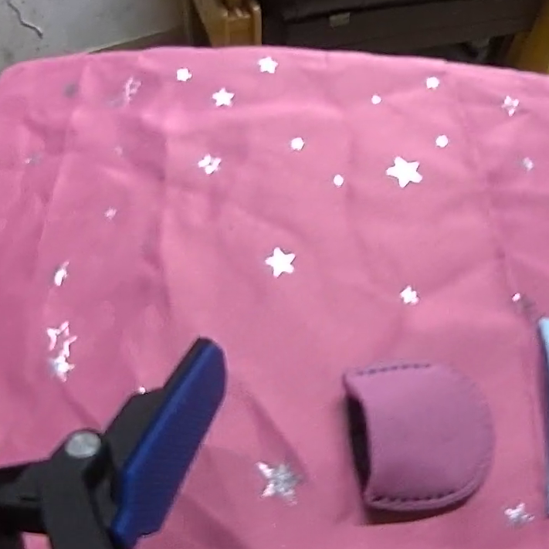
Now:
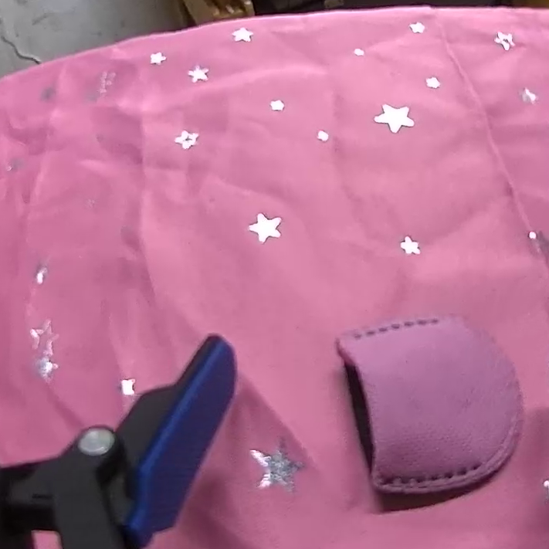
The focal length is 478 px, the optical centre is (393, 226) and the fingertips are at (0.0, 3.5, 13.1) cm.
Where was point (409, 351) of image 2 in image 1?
[403, 389]
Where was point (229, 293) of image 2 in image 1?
[243, 319]
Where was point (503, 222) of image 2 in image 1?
[491, 282]
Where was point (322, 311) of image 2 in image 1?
[326, 345]
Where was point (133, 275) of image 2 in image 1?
[151, 290]
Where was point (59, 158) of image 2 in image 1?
[80, 161]
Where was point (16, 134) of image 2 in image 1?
[35, 127]
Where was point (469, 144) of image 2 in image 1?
[469, 205]
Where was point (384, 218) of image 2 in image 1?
[388, 266]
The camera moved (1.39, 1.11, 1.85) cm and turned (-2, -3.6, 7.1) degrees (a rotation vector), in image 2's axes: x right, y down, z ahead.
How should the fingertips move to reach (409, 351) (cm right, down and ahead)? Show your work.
Match in image 1: (403, 389)
Lens distortion: small
With the camera's turn undone = (403, 389) rotated by (2, 3.6, -7.1) degrees = (452, 367)
Parallax in x = 452 - 409 = 43 px
Pixels from centre = 452 - 393 = 59 px
Depth = (focal length * move right - pixels from centre * move ahead) / parallax = (478 * 1.39 - 59 * 1.85) / 43 = (664.42 - 109.15) / 43 = 555.27 / 43 = 12.9 cm
Right of the camera = (x - centre x) * depth / focal length = (409 - 393) * 12.9 / 478 = 0.4 cm
Down from the camera = (y - centre y) * depth / focal length = (351 - 226) * 12.9 / 478 = 3.4 cm
From the fingertips = (right, down, depth) - fingertips = (0.4, 3.4, 12.9) - (0.0, 3.5, 13.1) = (0.4, -0.1, -0.2) cm
If I closed now, would that point be between the fingertips? yes
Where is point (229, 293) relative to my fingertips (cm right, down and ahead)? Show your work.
Match in image 1: (243, 319)
Lens distortion: small
With the camera's turn undone = (243, 319) rotated by (2, 3.6, -7.1) degrees = (287, 316)
Parallax in x = 287 - 229 = 58 px
Pixels from centre = 287 - 393 = -106 px
Depth = (focal length * move right - pixels from centre * move ahead) / parallax = (478 * 1.39 - (-106) * 1.85) / 58 = (664.42 - (-196.1)) / 58 = 860.52 / 58 = 14.8 cm
Right of the camera ~ -5.3 cm
Down from the camera ~ 2.2 cm
From the fingertips = (right, down, depth) - fingertips = (-5.3, 2.2, 14.8) - (0.0, 3.5, 13.1) = (-5.3, -1.3, 1.7) cm
If I closed now, would that point be between the fingertips? no
